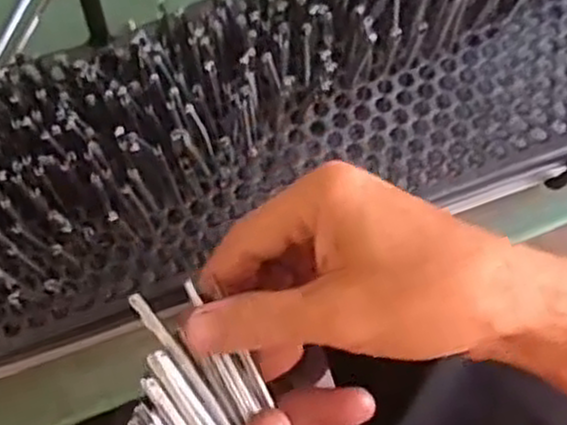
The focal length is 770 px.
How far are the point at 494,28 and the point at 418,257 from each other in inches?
7.62

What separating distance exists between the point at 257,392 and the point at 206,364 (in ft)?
0.074

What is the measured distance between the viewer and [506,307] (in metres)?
0.264

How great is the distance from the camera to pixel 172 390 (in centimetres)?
29.4

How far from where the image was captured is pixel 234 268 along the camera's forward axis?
302mm

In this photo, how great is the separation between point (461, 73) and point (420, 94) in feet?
0.082

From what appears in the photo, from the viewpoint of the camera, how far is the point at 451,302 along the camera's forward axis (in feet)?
0.857

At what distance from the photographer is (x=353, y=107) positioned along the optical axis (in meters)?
0.394

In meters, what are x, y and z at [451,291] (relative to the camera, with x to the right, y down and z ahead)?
(0.054, 0.026, 0.262)

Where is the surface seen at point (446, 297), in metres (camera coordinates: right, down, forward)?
(0.052, 0.027, 0.261)

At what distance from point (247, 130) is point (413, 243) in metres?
0.136

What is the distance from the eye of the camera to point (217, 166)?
1.253ft

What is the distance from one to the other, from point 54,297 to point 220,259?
4.08 inches

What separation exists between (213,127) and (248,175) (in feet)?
0.097

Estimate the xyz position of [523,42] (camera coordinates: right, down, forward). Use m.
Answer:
(0.122, -0.088, 0.412)

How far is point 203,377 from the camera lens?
0.300 metres

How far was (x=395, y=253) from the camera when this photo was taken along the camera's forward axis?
26.9 cm

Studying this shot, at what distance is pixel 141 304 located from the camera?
0.303 metres
